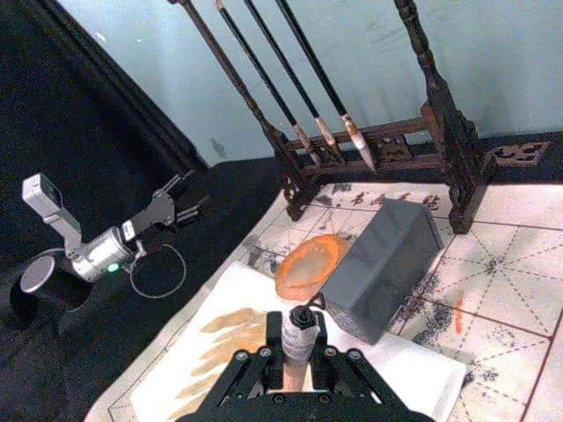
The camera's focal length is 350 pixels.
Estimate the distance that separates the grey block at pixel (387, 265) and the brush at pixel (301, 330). 18.1 centimeters
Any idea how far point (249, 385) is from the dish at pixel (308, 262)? 30.9 centimeters
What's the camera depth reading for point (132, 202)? 104.0 centimeters
